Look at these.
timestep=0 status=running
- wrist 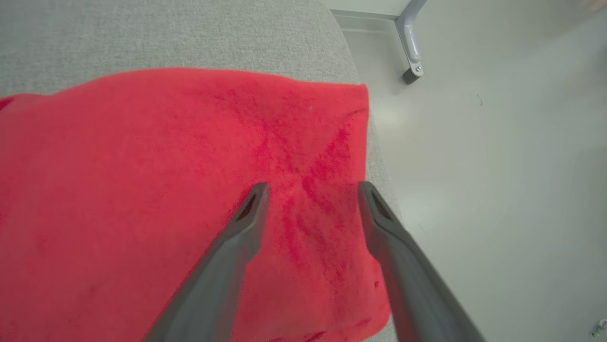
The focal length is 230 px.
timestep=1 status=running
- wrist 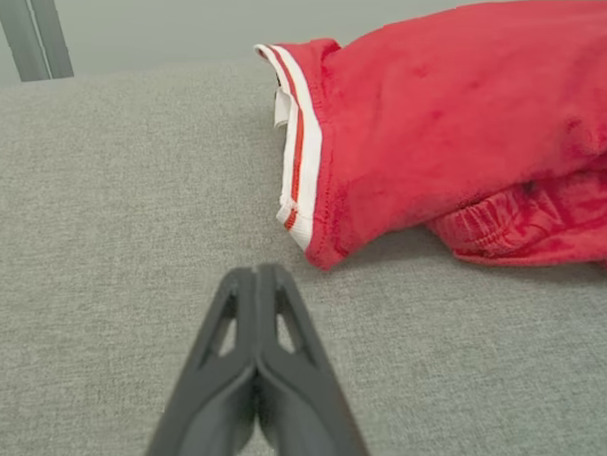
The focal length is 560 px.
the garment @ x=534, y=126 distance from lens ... 24.9 cm
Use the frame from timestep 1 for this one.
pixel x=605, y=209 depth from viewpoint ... 25.6 cm
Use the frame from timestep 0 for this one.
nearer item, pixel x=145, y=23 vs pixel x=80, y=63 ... Pixel x=80, y=63
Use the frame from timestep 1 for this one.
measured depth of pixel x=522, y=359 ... 21.6 cm
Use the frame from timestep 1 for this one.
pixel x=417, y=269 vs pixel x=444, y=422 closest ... Pixel x=444, y=422
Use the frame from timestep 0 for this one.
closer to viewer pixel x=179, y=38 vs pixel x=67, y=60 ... Pixel x=67, y=60
